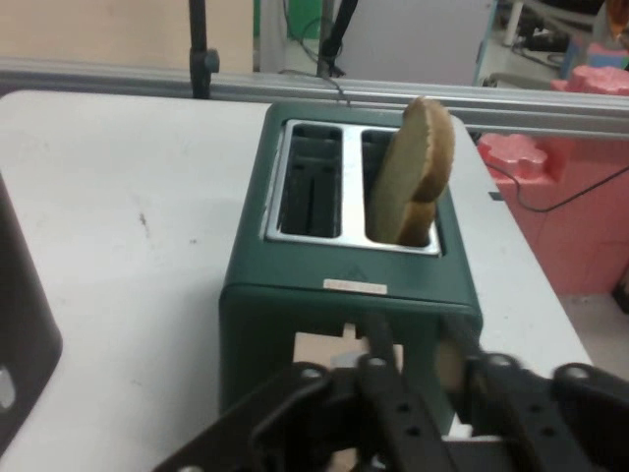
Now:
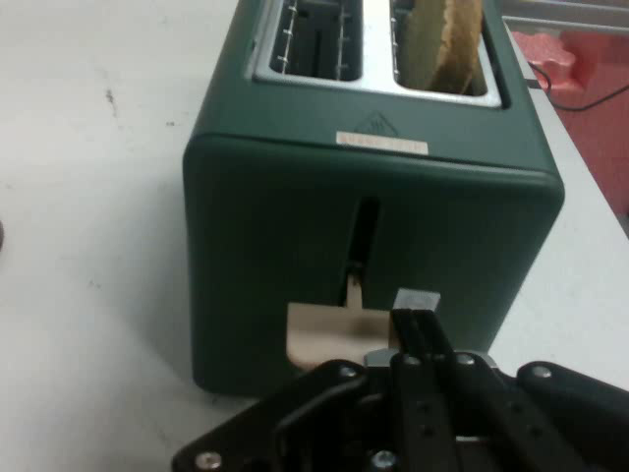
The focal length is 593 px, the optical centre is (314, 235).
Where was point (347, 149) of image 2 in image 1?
[330, 292]
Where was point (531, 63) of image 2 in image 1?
[506, 163]
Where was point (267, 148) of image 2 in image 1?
[276, 293]
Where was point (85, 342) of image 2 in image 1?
[130, 432]
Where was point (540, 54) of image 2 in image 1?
[514, 154]
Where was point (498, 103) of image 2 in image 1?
[438, 251]
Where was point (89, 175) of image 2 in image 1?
[128, 289]
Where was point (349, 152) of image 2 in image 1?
[332, 294]
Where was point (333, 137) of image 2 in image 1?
[321, 283]
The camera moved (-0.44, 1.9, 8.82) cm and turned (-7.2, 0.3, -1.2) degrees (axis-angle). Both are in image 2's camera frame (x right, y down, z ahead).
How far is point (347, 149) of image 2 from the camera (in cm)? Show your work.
Same point in image 1: (330, 292)
Lens distortion: small
With the camera's turn undone = (330, 292) rotated by (7.2, -0.3, 1.2) degrees = (326, 218)
Shift in y = 218 - 149 = 69 px
Pixels from centre = 218 - 235 = -17 px
Depth = (focal length × move down - pixels from centre × move ahead) / shift = (593 × 1.9 - (-17) × 8.82) / 69 = (1126.7 - (-149.94)) / 69 = 1276.64 / 69 = 18.5 cm
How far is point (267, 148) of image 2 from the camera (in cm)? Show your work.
Same point in image 1: (276, 293)
Lens distortion: small
With the camera's turn undone = (276, 293) rotated by (7.2, -0.3, 1.2) degrees = (273, 217)
Shift in y = 217 - 148 = 69 px
Pixels from centre = 217 - 235 = -18 px
Depth = (focal length × move down - pixels from centre × move ahead) / shift = (593 × 1.9 - (-18) × 8.82) / 69 = (1126.7 - (-158.76)) / 69 = 1285.46 / 69 = 18.6 cm
